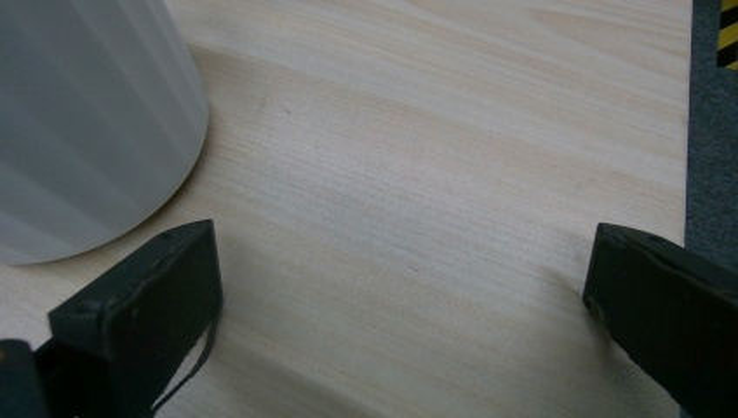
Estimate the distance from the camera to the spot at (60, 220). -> 9 cm
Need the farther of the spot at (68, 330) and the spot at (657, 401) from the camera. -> The spot at (657, 401)
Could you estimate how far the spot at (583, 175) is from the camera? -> 12 cm
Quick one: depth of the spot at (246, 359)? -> 9 cm
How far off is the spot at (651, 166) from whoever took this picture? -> 12 cm
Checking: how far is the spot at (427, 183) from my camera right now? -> 11 cm
